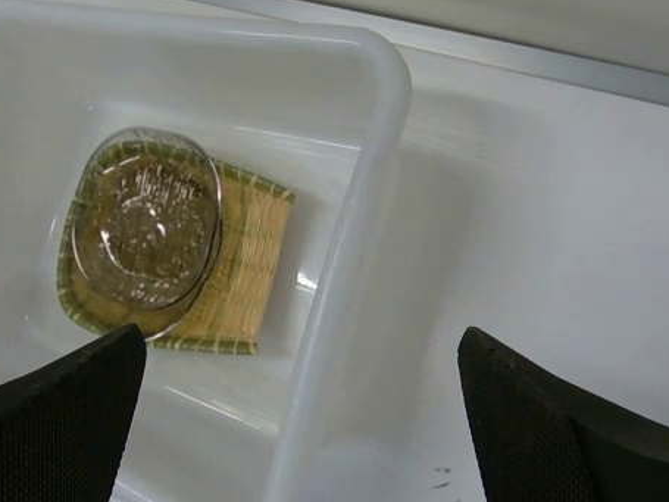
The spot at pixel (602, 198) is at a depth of 39.8 centimetres.
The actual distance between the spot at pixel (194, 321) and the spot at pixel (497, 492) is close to 36.7 centimetres.
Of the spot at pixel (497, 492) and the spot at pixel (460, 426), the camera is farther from the spot at pixel (460, 426).
